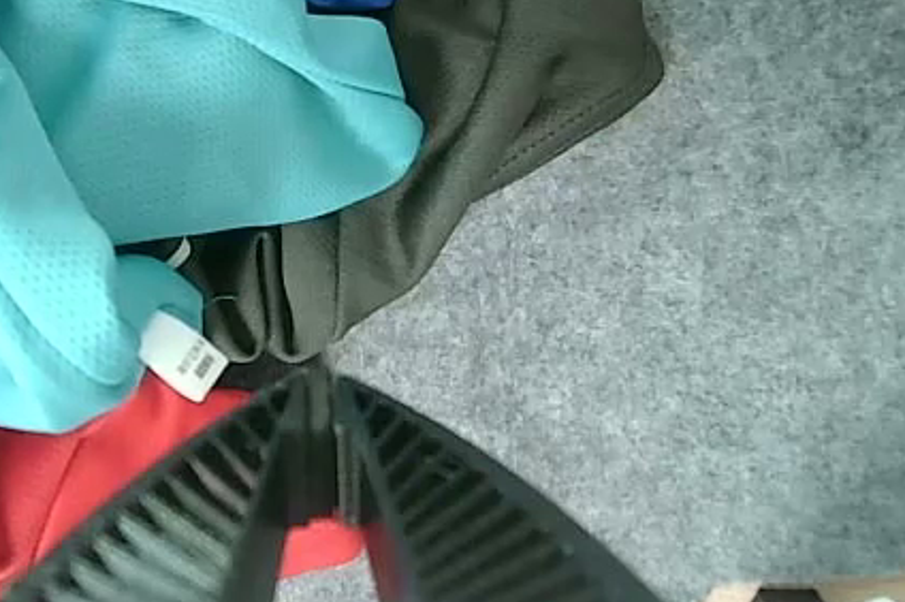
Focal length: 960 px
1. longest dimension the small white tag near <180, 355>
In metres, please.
0.014
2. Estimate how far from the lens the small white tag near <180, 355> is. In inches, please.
6.4
